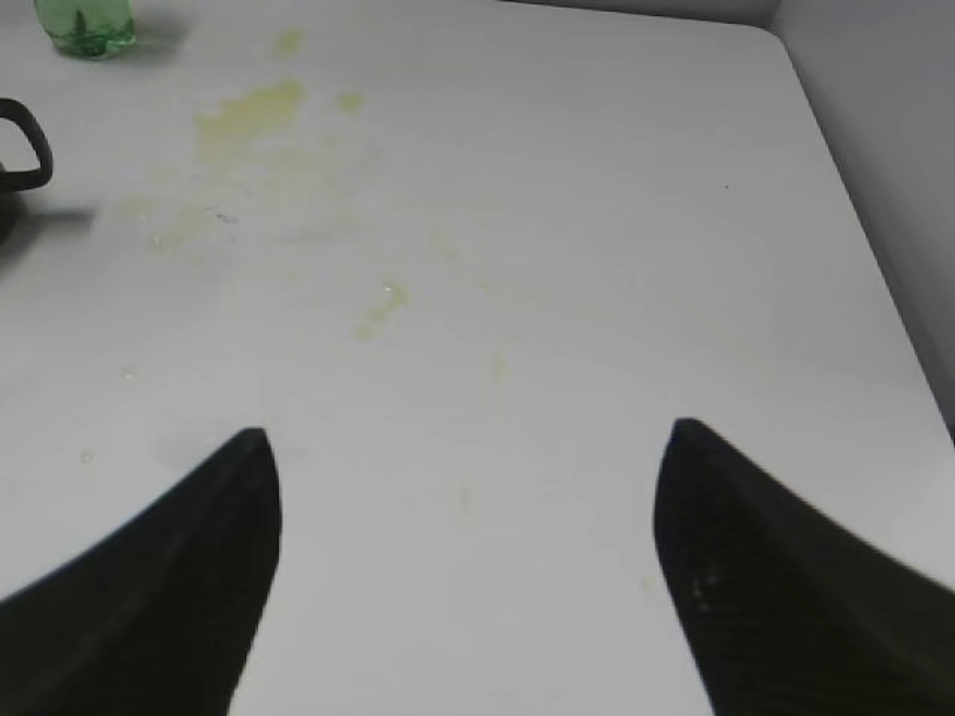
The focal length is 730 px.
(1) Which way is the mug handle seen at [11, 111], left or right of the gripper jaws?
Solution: left
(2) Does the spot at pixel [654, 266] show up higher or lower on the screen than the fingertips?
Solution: higher
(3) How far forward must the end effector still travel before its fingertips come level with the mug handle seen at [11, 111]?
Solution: about 0.296m
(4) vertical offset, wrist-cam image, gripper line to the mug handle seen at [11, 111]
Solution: 0.020m up
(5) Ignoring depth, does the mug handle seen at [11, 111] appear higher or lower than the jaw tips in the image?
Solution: higher
